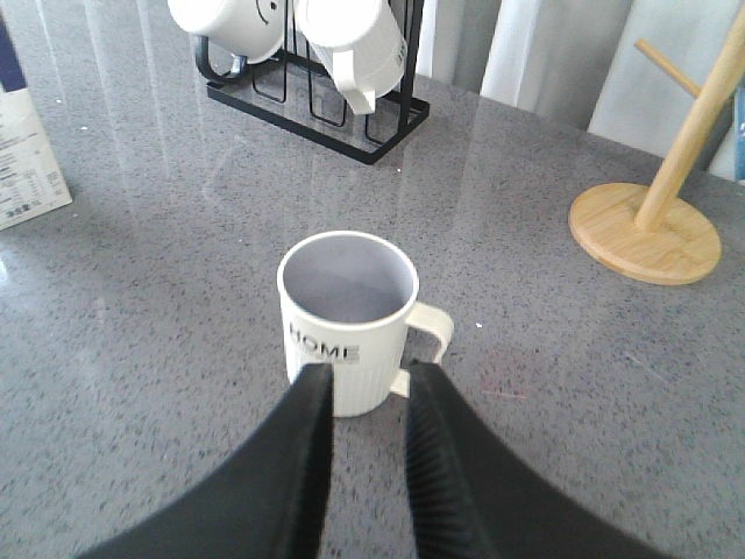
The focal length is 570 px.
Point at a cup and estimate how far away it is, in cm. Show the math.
Position in the image: (347, 284)
Edge pixels: (297, 245), (403, 395)
Apparent span = √((403 − 297)² + (395 − 245)²) = 184 px
True span ≈ 12.3 cm
Depth = focal length × true span ÷ apparent span = 570 × 12.3 ÷ 184 = 38.1 cm
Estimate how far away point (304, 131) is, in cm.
59.9
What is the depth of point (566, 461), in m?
0.370
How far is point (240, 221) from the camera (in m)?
0.505
